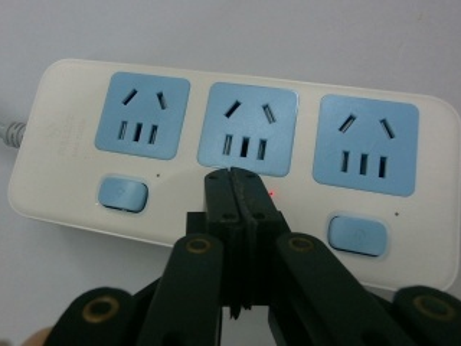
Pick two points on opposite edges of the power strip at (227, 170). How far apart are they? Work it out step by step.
Real span ≈ 16.4 cm
Edges: (21, 146), (459, 198)
Span in the image = √((459 − 21)² + (198 − 146)²) = 441 px
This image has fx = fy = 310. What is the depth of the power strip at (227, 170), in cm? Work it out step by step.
Distance = focal length × real span / span in the image = 310 × 16.4 / 441 = 11.5 cm
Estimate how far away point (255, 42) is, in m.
0.159
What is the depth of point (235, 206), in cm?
8.1
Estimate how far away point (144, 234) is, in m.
0.114
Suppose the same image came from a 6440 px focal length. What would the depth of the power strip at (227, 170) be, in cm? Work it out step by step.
Distance = focal length × real span / span in the image = 6440 × 16.4 / 441 = 239.5 cm
